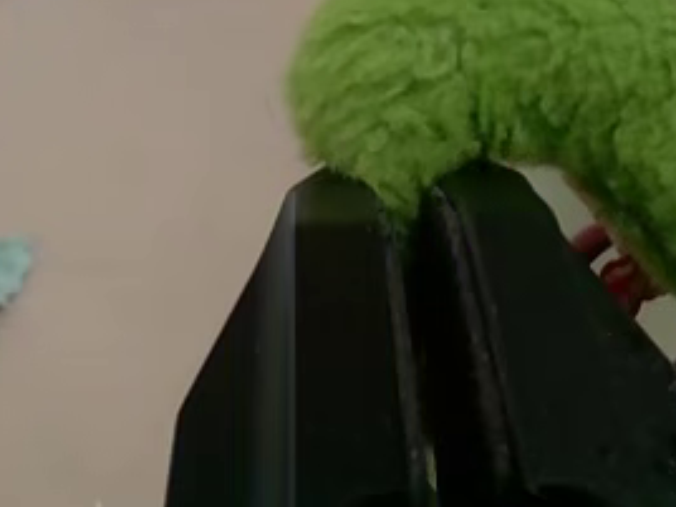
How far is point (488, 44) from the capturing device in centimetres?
8.8

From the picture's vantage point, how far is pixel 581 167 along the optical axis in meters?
0.10

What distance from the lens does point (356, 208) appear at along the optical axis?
3.28 inches

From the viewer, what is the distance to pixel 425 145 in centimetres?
8.9

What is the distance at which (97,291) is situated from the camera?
43.6 cm

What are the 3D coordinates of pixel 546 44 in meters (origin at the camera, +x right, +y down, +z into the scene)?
(0.019, -0.019, 0.088)

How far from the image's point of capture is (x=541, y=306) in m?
0.07

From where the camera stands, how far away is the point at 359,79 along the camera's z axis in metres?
0.09

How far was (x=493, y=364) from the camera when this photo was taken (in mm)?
69

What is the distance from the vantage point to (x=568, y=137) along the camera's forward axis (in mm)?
92
